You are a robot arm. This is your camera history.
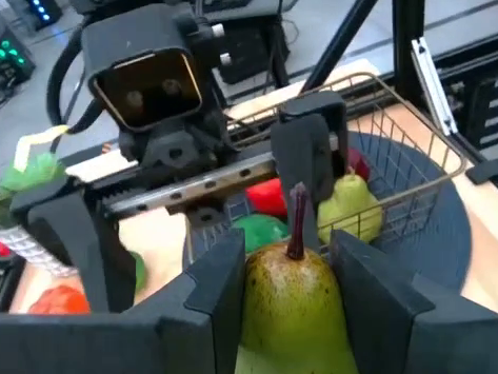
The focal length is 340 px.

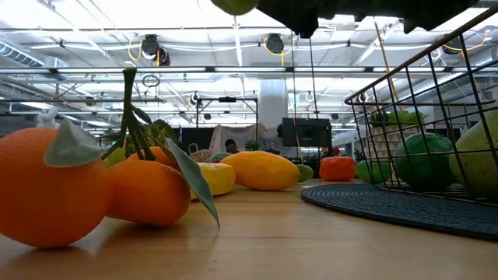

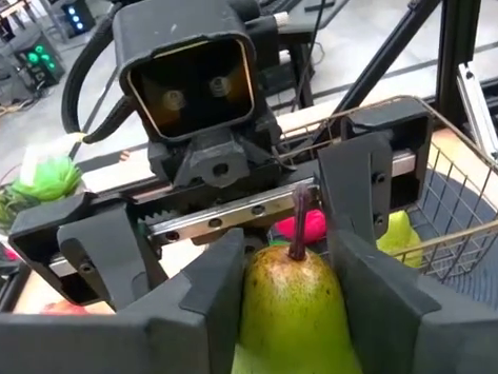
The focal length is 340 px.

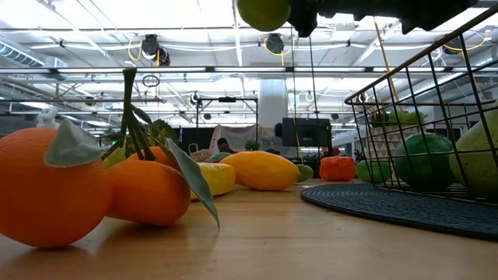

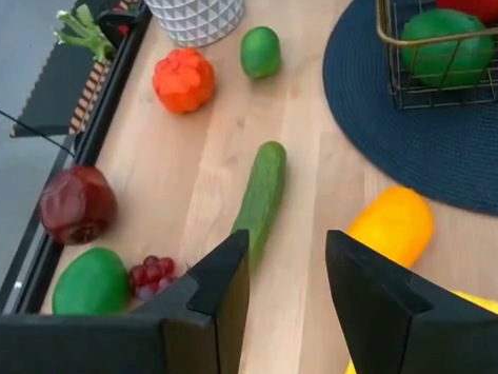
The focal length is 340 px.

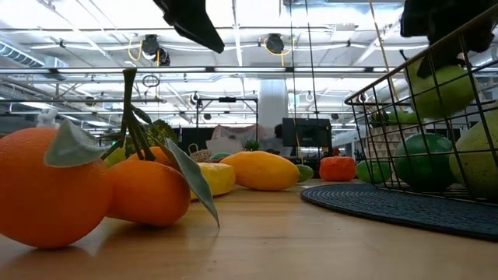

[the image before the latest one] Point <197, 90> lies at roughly 41.2 centimetres from the camera.
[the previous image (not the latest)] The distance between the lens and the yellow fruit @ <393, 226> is 26.3 centimetres.
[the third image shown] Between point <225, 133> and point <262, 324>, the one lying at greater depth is point <225, 133>.
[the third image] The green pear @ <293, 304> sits 8.6 centimetres from the camera.
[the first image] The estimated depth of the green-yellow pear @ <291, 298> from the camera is 8.7 centimetres.
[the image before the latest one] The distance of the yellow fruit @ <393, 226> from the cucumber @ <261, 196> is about 12.1 centimetres.
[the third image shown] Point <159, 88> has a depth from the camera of 12.9 centimetres.
